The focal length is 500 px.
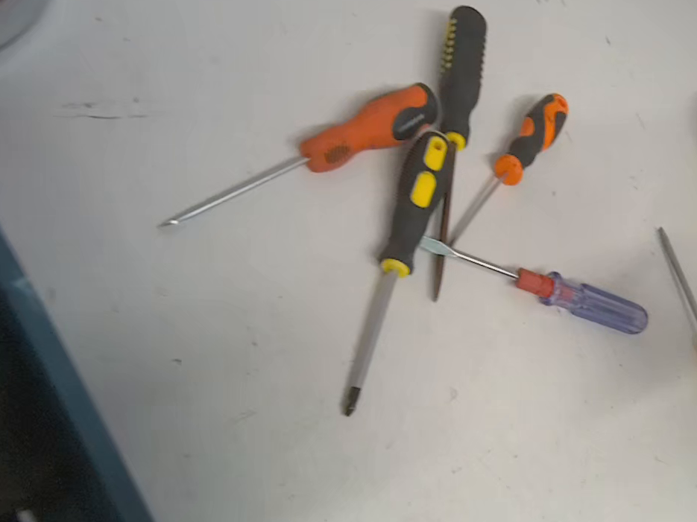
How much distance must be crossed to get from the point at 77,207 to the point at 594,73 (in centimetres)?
37.9

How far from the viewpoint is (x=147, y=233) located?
0.255m

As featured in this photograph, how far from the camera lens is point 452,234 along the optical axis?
302 mm

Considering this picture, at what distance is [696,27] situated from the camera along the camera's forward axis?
0.505 m

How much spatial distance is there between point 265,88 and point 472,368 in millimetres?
181

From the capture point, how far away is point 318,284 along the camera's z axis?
0.872 feet

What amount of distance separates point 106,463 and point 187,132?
0.169m

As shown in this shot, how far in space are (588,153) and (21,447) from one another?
36.8 centimetres

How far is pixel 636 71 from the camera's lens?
435 millimetres

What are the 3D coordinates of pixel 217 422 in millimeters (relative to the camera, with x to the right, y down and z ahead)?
(-51, 65, 227)

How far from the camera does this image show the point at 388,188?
0.994 feet

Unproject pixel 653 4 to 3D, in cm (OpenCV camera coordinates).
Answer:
(31.5, -25.3, 48.9)

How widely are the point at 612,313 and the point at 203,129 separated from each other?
0.834ft

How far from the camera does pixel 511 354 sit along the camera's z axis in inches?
11.01

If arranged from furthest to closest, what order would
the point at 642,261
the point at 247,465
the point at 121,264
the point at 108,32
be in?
the point at 642,261 → the point at 108,32 → the point at 121,264 → the point at 247,465

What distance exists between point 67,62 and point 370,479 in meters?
0.220

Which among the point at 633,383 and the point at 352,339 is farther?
the point at 633,383

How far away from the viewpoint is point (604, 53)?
428 millimetres

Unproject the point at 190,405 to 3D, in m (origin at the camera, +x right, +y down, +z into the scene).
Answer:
(-0.061, 0.058, 0.228)

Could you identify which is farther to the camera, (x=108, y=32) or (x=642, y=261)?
(x=642, y=261)

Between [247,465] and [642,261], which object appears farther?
[642,261]

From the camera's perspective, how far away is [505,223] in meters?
0.319

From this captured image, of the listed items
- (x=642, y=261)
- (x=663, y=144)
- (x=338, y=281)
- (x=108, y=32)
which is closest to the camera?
(x=338, y=281)
